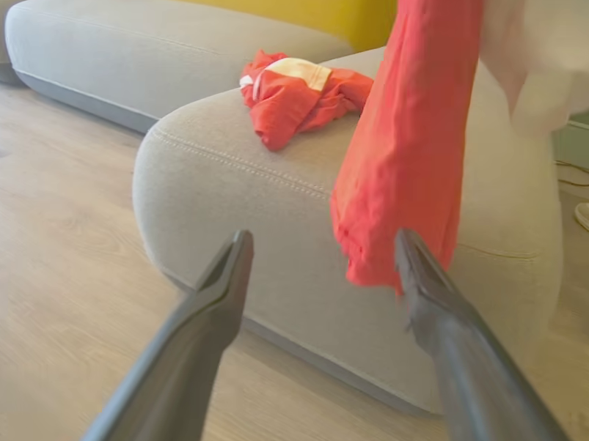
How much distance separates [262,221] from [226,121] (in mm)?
147

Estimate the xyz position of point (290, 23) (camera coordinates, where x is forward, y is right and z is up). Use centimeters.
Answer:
(113.0, -1.7, 64.5)

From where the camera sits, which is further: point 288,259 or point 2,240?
point 2,240

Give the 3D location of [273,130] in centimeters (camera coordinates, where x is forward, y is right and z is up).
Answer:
(40.8, -2.5, 10.3)

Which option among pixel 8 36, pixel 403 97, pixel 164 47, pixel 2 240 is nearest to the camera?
pixel 403 97

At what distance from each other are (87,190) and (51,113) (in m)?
0.553

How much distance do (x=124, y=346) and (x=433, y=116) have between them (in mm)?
603

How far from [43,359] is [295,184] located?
49.0cm

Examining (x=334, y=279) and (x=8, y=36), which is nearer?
(x=334, y=279)

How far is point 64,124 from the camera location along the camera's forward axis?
1235mm

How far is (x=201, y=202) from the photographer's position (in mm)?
463

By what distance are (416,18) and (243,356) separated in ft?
1.822

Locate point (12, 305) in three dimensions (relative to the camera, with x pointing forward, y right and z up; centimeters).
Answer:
(66.0, -47.9, -14.5)

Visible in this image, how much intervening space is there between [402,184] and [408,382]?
0.316 meters

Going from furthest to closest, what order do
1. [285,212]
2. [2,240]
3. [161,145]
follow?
[2,240], [161,145], [285,212]

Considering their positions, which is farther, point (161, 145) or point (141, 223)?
point (141, 223)

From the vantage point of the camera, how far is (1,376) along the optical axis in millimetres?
562

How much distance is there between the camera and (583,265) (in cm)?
83.9

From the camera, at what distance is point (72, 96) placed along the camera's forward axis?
121.6cm

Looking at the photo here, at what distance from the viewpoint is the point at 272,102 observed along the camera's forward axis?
402mm

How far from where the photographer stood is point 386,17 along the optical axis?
1173mm

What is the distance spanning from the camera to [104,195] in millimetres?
932

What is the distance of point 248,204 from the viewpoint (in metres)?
0.430
